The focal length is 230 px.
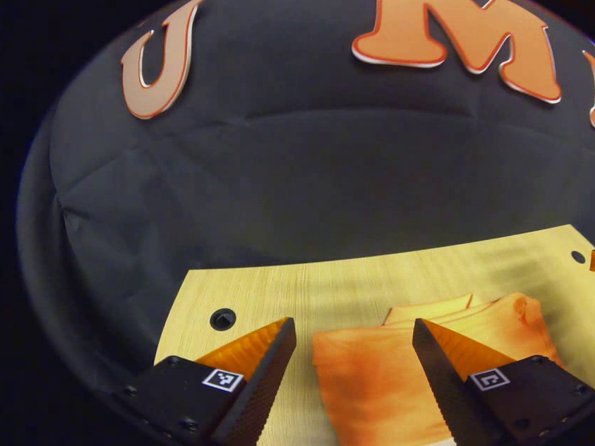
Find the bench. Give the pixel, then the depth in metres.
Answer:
(353, 288), 0.386 metres

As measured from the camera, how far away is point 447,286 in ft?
1.072

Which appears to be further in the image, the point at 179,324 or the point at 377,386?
the point at 179,324

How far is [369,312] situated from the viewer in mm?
334

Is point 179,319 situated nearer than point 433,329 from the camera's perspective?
No

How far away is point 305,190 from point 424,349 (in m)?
0.290

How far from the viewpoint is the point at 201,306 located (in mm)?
424

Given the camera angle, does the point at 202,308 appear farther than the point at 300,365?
Yes

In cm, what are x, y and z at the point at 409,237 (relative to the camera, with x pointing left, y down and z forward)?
(-21.1, 3.1, 39.0)

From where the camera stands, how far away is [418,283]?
353 mm

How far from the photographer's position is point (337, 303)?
0.366 m

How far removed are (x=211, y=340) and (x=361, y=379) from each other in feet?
0.906

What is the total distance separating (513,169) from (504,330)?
1.107ft

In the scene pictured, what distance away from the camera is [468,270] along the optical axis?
335 mm

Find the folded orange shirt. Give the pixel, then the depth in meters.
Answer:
[388,387], 0.210 meters

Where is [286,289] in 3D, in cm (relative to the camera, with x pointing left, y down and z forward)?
(2.5, 14.4, 42.0)

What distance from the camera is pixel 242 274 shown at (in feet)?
1.565

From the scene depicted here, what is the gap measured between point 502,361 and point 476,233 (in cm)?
43.4

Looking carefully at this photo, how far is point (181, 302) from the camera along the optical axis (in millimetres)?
444
